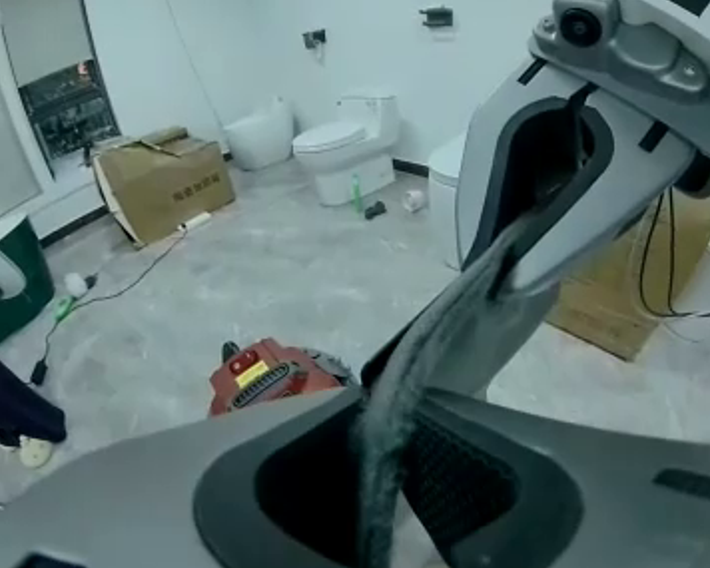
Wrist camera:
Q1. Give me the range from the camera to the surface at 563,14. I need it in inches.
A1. Around 3.2 in.

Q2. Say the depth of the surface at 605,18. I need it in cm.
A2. Around 6.9 cm.

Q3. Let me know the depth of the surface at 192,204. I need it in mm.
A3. Around 1911 mm.

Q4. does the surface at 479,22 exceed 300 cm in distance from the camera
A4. No.

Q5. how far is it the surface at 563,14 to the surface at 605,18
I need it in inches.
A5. Around 0.8 in.

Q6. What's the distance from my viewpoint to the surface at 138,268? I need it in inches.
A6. Around 64.4 in.

